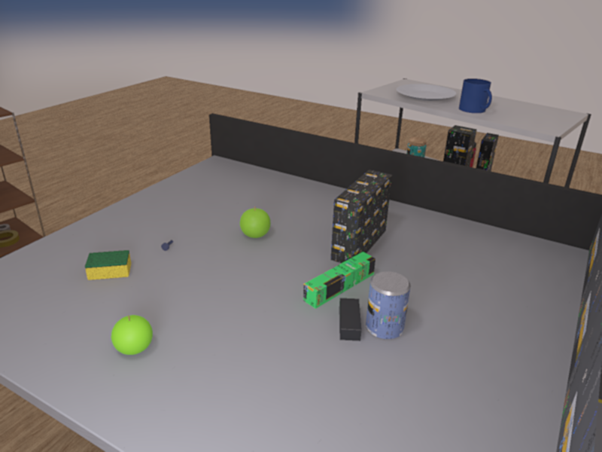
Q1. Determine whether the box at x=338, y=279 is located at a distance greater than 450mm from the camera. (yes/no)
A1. Yes

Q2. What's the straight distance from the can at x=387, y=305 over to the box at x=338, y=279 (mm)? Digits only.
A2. 162

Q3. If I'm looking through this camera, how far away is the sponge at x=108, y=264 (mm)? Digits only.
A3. 1096

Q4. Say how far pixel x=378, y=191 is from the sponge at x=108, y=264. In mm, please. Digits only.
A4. 625

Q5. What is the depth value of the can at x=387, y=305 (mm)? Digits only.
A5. 917

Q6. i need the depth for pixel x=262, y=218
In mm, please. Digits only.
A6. 1245

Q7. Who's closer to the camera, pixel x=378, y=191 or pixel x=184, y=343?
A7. pixel x=184, y=343

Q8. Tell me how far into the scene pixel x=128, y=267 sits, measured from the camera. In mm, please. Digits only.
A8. 1120

